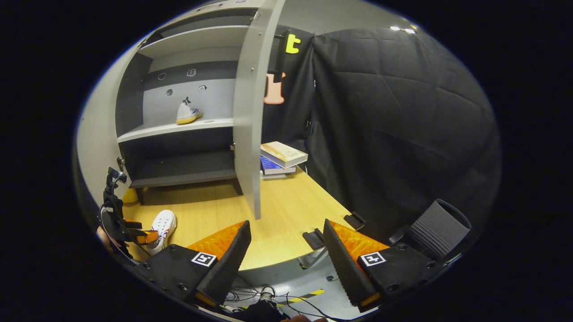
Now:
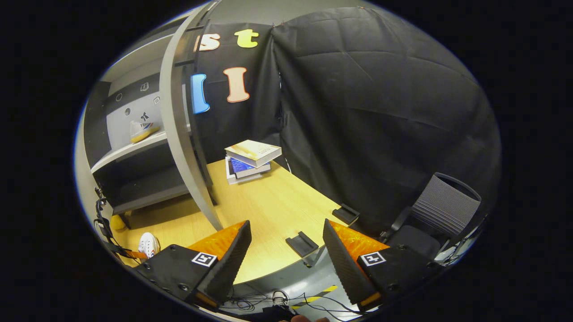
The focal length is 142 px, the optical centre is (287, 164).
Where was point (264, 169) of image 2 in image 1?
[290, 171]
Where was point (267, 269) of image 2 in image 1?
[282, 257]
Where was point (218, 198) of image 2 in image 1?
[243, 189]
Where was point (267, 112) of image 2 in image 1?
[297, 119]
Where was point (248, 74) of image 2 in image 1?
[286, 79]
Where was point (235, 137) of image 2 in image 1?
[266, 137]
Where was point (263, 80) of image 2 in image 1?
[299, 87]
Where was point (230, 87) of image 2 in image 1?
[268, 89]
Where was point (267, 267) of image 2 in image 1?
[283, 255]
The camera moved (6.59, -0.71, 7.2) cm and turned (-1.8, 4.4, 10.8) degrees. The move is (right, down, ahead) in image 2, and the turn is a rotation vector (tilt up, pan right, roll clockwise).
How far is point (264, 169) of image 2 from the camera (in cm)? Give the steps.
In image 1: (290, 171)
Lens distortion: small
With the camera's turn undone = (290, 171) rotated by (1.8, -4.4, -10.8) degrees = (280, 167)
Shift in x = 280 - 264 = 16 px
Pixels from centre = 280 - 287 = -7 px
Depth = (focal length * move right - pixels from centre * move ahead) / shift = (142 * 6.59 - (-7) * 7.2) / 16 = (935.78 - (-50.4)) / 16 = 986.18 / 16 = 61.6 cm
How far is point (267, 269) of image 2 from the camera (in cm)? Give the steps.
In image 1: (282, 257)
Lens distortion: too large to triangulate
Estimated depth ≈ 25.2 cm
